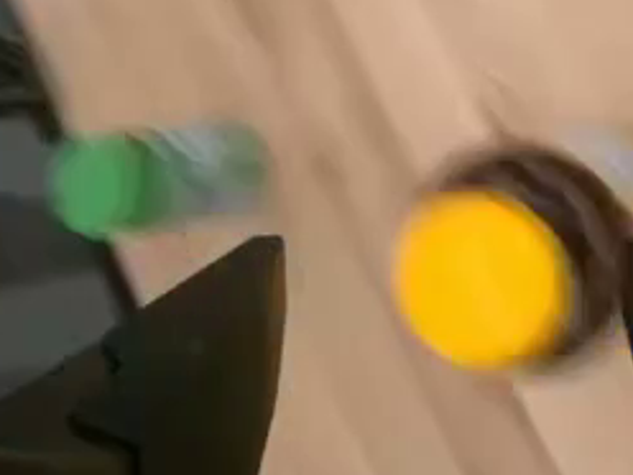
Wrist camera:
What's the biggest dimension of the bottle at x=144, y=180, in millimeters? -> 106 mm
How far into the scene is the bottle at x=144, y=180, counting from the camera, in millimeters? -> 359 mm
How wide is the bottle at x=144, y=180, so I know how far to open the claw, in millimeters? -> 43 mm
